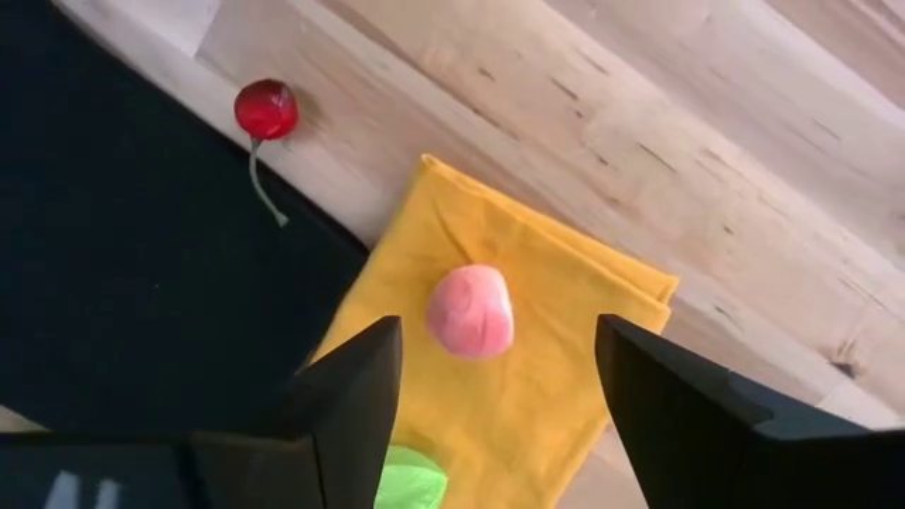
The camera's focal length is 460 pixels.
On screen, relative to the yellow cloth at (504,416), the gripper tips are higher.
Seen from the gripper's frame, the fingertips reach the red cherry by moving 8.0 centimeters to the left, 4.8 centimeters up and 7.3 centimeters forward.
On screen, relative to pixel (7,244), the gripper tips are lower.
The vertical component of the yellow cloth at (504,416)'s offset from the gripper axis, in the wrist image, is 7.4 centimeters down.
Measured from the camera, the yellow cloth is 19.0 centimeters away.
